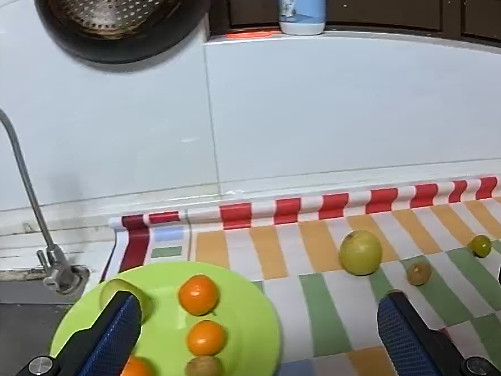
Prompt: To put the large yellow-green fruit located at x=361, y=248 where the orange located at x=199, y=294 is, should it go right or left in the photo?
Response: left

Prompt: Relative to the tall faucet located at x=61, y=276, where is the large yellow-green fruit located at x=361, y=248 along the camera's left/right, up/down and forward/back axes? Report lengths in millimetres. Use signs: + is right and down and forward.
Response: [365, -45, -24]

Prompt: if the fingers only open to 90 mm, is the large yellow-green fruit located at x=361, y=248 too wide for them?
Response: nope

